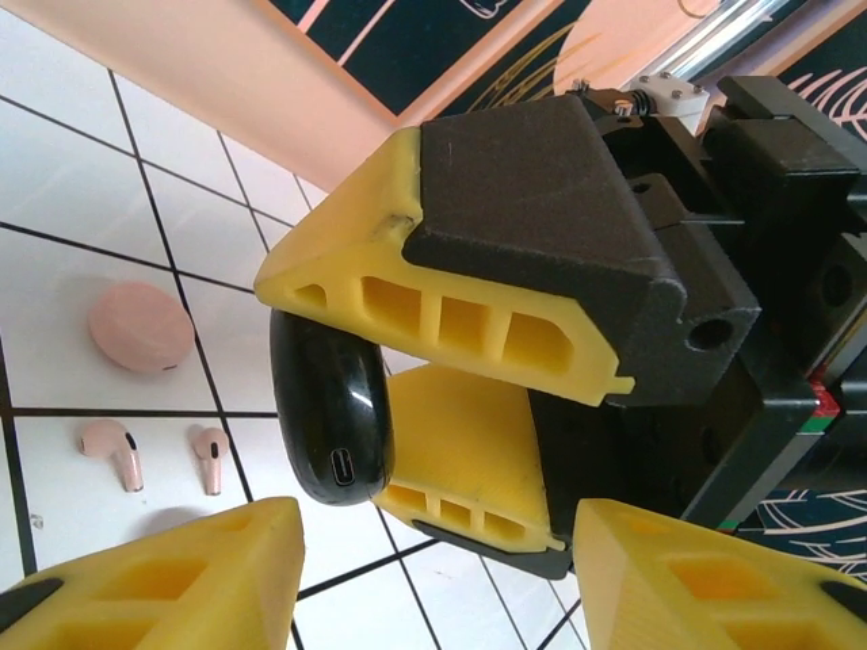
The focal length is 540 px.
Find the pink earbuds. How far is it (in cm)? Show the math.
Position in the image: (109, 454)
Edges: (85, 424), (141, 472)
Span in pixels = √((141 − 85)² + (472 − 424)²) = 74 px
Actual span ≈ 3.0 cm
Depth = focal length × actual span ÷ span in pixels = 540 × 3.0 ÷ 74 = 21.9 cm
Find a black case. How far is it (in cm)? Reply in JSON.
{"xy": [329, 406], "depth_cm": 9.1}
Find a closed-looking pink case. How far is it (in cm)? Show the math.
Position in the image: (140, 327)
Edges: (101, 296), (182, 361)
Span in pixels = √((182 − 101)² + (361 − 296)²) = 104 px
Actual span ≈ 4.7 cm
Depth = focal length × actual span ÷ span in pixels = 540 × 4.7 ÷ 104 = 24.4 cm
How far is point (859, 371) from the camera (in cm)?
8.2
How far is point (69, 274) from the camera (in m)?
0.26
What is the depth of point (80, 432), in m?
0.22
